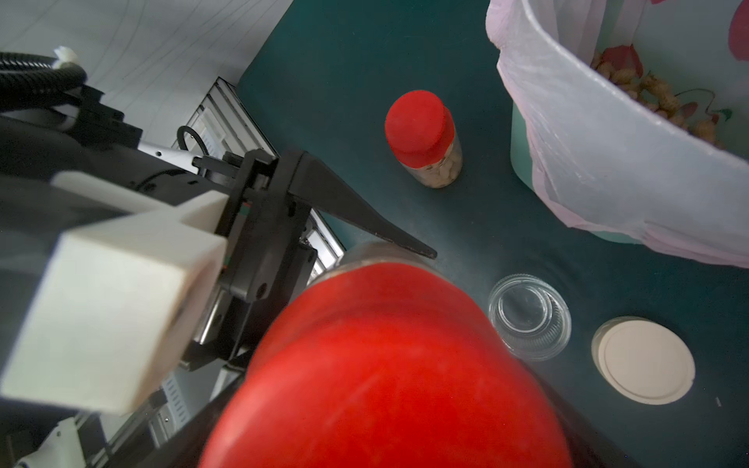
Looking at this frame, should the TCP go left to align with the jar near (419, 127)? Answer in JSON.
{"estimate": false}

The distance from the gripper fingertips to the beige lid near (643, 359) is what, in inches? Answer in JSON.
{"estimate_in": 13.3}

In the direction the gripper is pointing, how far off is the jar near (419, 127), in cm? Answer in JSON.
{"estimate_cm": 21.8}

